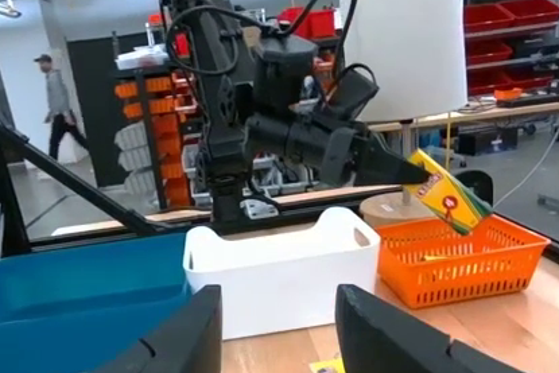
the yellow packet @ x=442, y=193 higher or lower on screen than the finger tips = higher
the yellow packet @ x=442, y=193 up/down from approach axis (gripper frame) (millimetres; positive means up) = -73
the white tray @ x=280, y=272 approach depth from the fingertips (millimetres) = 274
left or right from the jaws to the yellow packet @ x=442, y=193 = right
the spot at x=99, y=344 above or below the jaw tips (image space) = below
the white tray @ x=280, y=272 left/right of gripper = right
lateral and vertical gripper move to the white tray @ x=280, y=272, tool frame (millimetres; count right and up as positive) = [30, -130]
